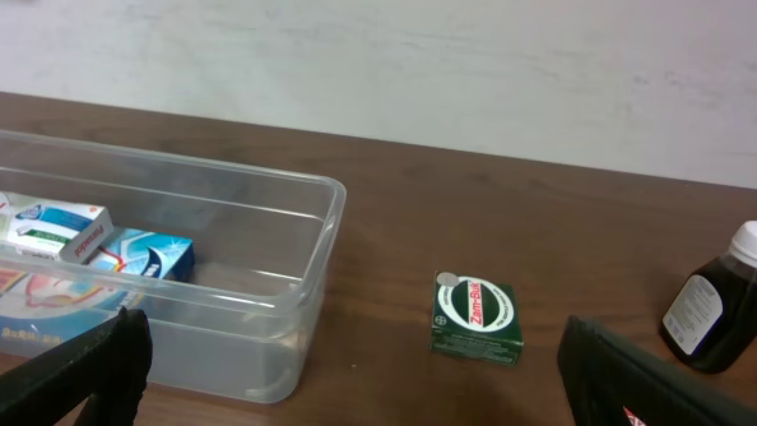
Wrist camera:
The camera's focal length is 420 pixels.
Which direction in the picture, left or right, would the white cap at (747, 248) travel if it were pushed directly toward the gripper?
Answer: Left
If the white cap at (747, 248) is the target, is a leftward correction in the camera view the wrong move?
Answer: Yes
